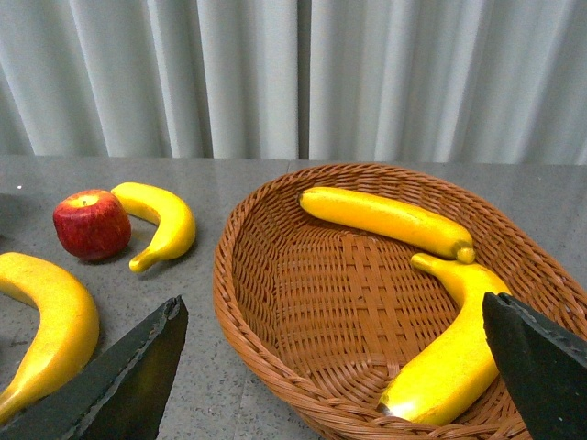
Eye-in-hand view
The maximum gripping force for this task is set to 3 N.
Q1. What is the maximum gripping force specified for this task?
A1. 3 N

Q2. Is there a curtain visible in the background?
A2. Yes, a pale curtain is visible in the background.

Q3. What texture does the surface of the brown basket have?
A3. The basket has a woven, wicker-like texture.

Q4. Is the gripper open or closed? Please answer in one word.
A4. Open

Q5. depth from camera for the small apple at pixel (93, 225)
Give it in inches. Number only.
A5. 13.8

